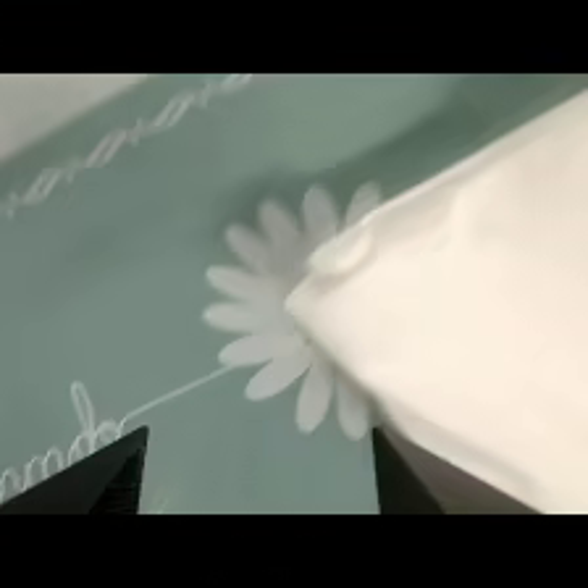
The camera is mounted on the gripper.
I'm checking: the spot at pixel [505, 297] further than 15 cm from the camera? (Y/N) Y.
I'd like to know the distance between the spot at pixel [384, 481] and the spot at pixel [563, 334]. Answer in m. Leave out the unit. 0.130
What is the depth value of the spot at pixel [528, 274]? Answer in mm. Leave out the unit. 256
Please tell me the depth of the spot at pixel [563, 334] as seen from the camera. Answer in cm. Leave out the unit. 26.1
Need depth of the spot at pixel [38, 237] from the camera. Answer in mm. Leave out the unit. 291
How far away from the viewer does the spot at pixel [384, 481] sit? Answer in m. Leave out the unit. 0.183
